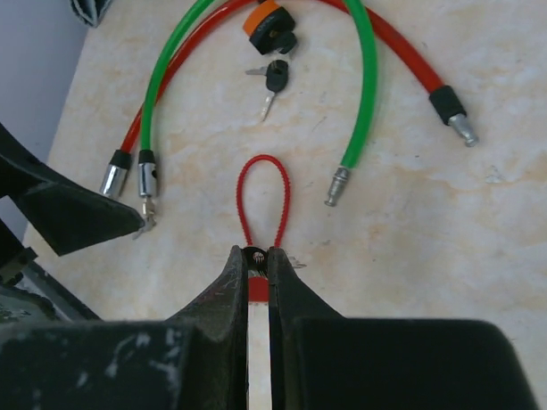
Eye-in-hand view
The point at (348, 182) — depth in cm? ~28.9 centimeters
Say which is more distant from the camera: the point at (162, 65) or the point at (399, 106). the point at (162, 65)
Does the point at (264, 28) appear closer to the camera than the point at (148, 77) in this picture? yes
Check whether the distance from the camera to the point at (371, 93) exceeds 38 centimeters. no
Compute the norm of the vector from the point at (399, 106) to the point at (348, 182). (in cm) ~7.2 centimeters
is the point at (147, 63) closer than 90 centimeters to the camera yes
